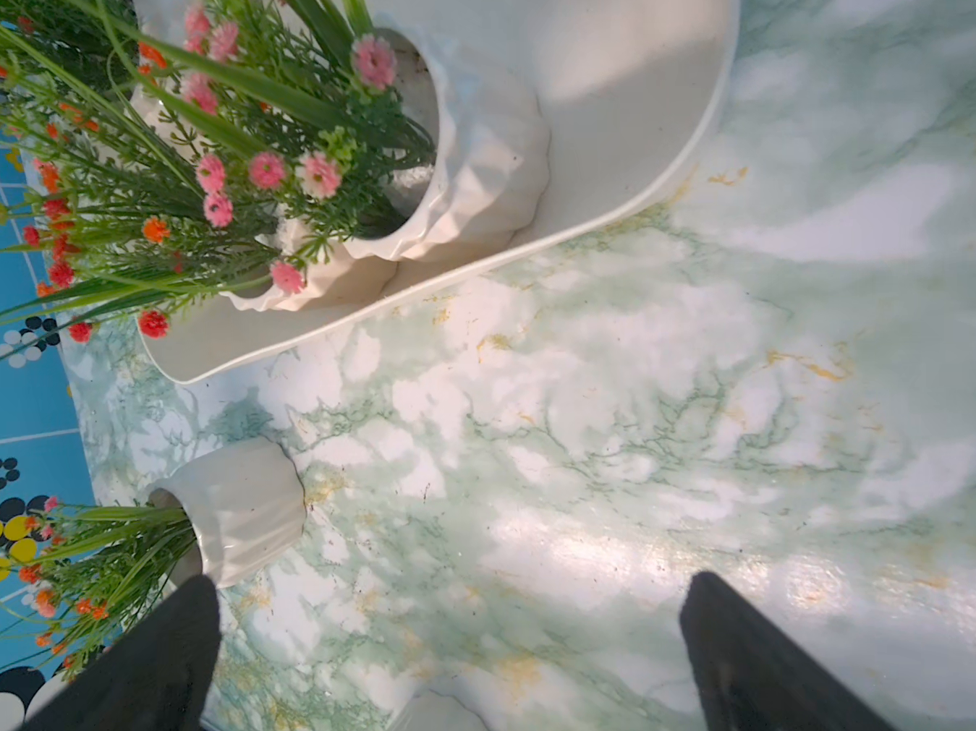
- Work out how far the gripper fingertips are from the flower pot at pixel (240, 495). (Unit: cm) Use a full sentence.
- The gap from the gripper tips to the flower pot at pixel (240, 495) is around 28.1 centimetres.
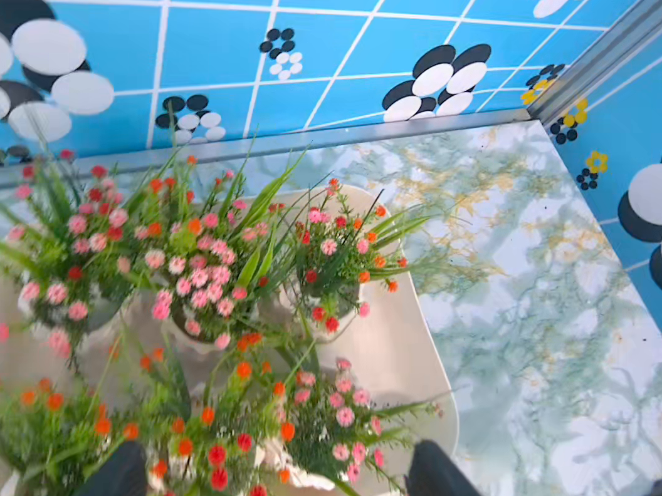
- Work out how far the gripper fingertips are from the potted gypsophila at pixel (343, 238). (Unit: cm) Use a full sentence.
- The gap from the gripper tips to the potted gypsophila at pixel (343, 238) is around 23.2 centimetres.
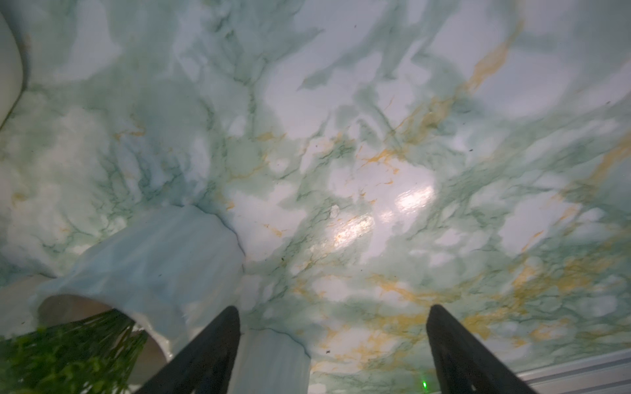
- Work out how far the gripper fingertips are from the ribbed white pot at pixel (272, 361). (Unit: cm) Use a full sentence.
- The gap from the gripper tips to the ribbed white pot at pixel (272, 361) is around 14.7 centimetres.
